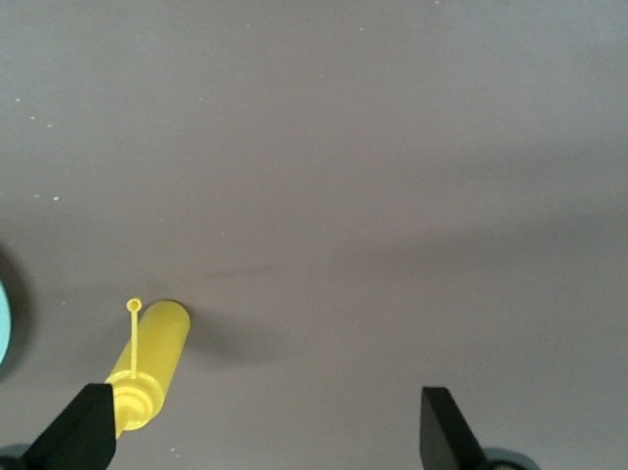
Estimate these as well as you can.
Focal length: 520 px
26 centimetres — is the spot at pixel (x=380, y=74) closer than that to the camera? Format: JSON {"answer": false}
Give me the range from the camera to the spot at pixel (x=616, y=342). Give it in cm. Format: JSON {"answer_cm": 57.0}
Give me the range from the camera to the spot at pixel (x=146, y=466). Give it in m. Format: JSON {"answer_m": 0.578}
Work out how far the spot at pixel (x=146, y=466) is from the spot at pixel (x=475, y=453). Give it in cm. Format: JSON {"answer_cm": 54.9}
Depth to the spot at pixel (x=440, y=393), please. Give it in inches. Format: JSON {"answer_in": 5.6}
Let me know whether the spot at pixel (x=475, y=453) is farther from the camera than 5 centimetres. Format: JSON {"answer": true}
